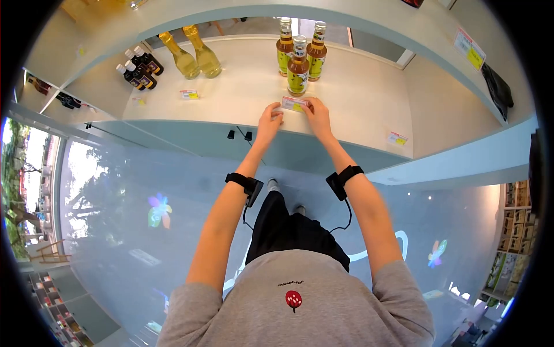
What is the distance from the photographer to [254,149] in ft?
1.324

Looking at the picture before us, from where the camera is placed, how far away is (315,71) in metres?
0.452

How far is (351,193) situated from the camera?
36.4 centimetres

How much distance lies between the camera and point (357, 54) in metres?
0.481

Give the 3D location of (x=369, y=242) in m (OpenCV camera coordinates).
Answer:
(0.184, 0.128, 0.281)

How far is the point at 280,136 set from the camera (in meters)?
1.021

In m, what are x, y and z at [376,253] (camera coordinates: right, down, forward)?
(0.184, 0.139, 0.252)

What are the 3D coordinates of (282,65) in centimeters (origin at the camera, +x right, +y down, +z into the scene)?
(2.9, -31.0, 44.0)

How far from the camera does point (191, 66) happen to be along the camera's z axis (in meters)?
0.503

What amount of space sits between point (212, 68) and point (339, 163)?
1.602ft

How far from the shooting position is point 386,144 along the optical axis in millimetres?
468

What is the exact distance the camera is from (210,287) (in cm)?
20.7

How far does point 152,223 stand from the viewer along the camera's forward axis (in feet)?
16.209
